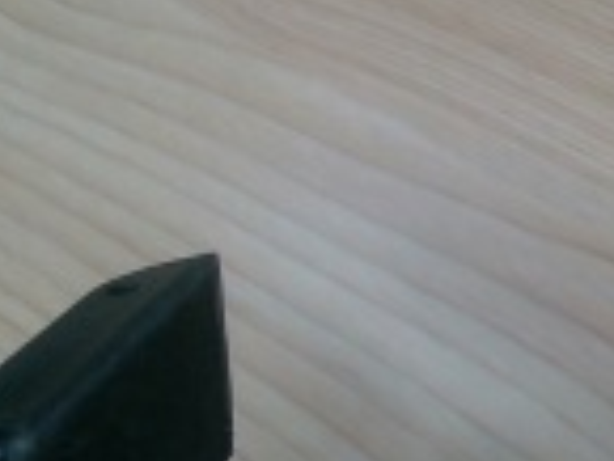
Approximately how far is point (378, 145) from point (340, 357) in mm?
44

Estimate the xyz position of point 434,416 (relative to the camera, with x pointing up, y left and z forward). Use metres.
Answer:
(-0.029, -0.020, 0.143)

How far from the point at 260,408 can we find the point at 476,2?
9.8 centimetres

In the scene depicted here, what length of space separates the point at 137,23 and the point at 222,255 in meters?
0.063

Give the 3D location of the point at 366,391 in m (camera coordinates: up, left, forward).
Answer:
(-0.026, -0.010, 0.147)

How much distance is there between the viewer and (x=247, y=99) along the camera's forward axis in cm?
18.7

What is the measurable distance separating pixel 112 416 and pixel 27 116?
12.9 centimetres

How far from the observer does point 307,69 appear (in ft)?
0.619

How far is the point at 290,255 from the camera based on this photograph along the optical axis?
16.4 cm

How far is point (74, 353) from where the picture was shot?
77 millimetres

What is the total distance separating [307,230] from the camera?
6.56 inches

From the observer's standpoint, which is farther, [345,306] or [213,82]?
[213,82]

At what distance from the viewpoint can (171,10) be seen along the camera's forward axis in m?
0.204

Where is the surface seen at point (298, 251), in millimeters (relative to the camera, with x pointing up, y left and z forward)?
(-4, 1, 165)

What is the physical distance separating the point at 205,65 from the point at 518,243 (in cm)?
7.5

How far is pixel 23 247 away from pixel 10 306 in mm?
12

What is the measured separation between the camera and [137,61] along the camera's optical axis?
197mm

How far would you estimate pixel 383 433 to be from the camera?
0.143 metres

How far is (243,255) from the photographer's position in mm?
166
